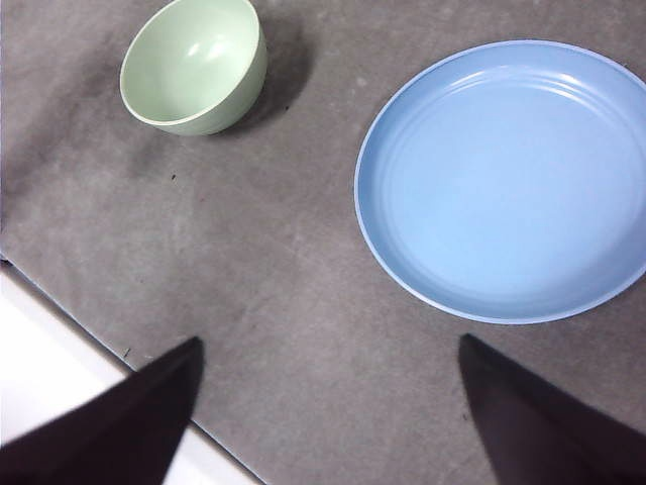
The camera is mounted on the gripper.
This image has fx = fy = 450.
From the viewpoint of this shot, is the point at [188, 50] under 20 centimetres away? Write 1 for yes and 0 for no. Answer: 0
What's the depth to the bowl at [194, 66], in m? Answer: Somewhere near 0.440 metres.
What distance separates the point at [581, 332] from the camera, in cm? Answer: 27.6 centimetres from the camera.
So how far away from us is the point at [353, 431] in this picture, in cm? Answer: The depth is 30.0 centimetres.
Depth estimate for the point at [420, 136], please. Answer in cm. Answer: About 34.5 centimetres from the camera.
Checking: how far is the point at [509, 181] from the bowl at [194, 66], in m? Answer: Roughly 0.311 metres.
